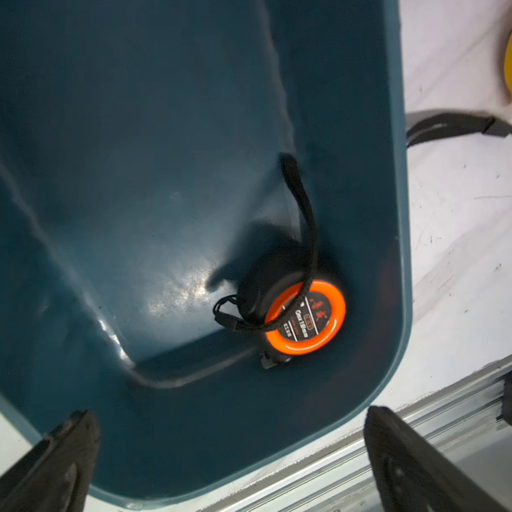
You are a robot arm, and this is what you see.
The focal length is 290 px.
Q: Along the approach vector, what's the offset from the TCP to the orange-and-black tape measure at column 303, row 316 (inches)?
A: 2.3
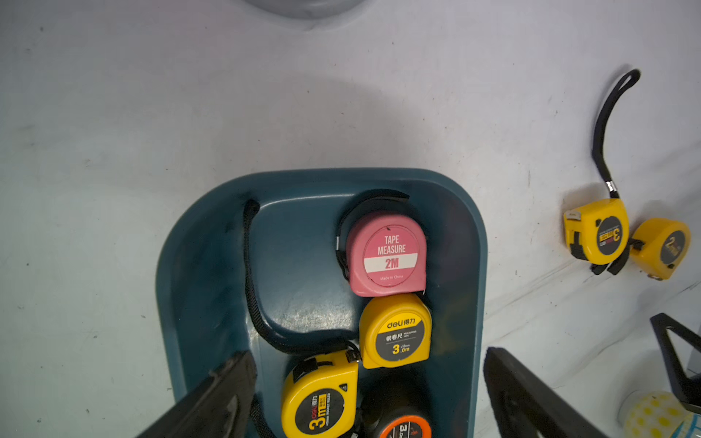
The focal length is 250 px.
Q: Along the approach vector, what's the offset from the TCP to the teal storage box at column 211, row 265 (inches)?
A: 1.9
